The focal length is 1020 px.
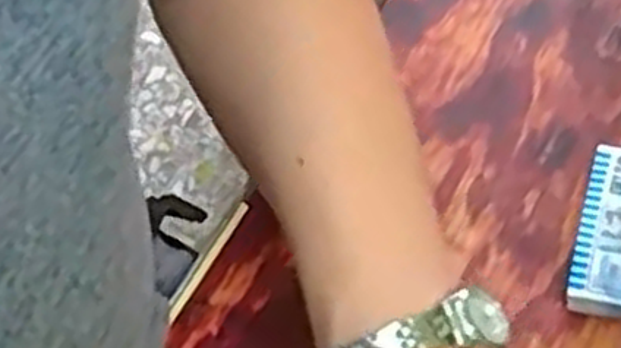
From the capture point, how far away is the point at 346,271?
0.32 m

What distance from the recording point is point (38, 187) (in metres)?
0.22

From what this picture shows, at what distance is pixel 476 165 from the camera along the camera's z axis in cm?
46.7

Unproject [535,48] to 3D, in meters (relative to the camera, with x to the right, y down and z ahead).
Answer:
(0.109, -0.061, 0.487)

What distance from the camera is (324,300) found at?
1.048 feet

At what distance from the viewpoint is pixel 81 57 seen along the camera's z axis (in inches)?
8.95

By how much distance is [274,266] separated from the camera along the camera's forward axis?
45.4 cm

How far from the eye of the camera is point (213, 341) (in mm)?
445

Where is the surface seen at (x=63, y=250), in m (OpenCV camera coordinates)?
(-0.052, 0.016, 0.229)

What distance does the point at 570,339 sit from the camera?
42.7 cm

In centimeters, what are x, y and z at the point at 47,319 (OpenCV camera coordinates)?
(-5.4, 3.0, 22.7)

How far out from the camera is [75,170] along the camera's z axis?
230 millimetres
